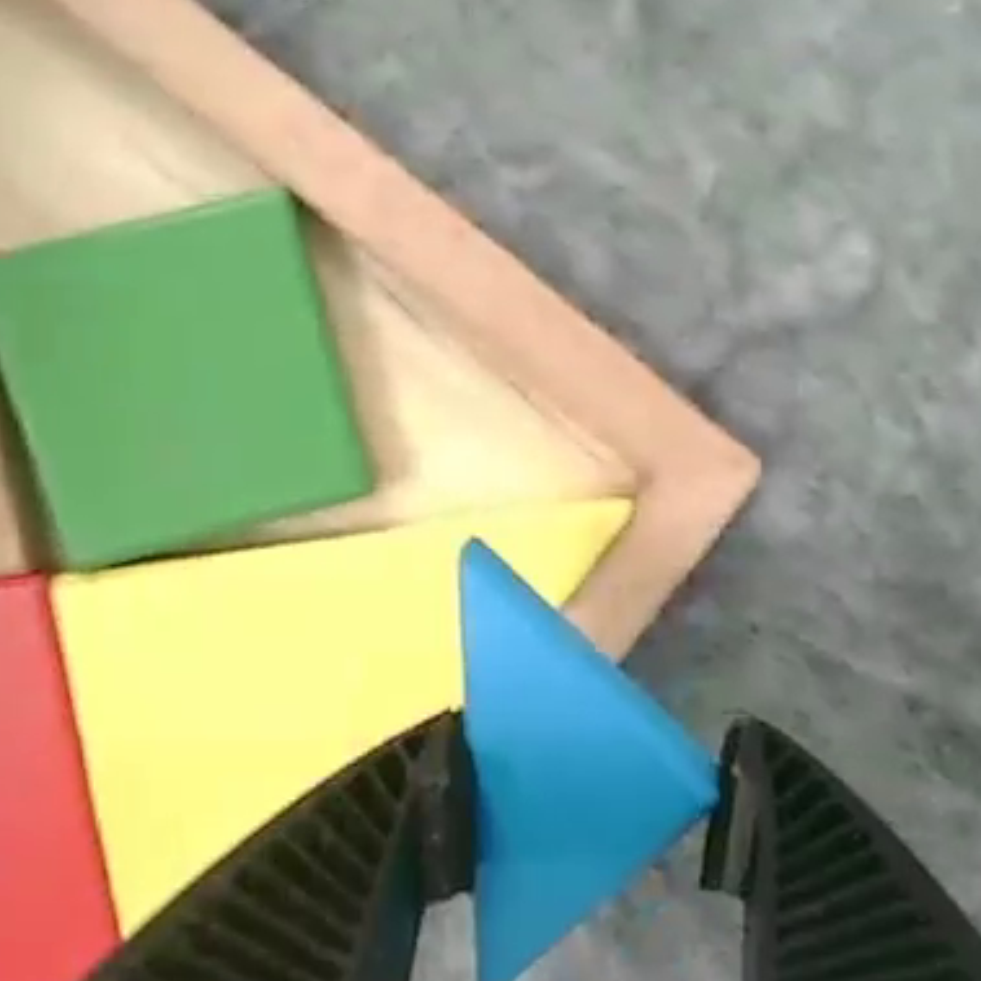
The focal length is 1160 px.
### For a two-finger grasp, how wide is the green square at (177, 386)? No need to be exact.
About 4 centimetres.

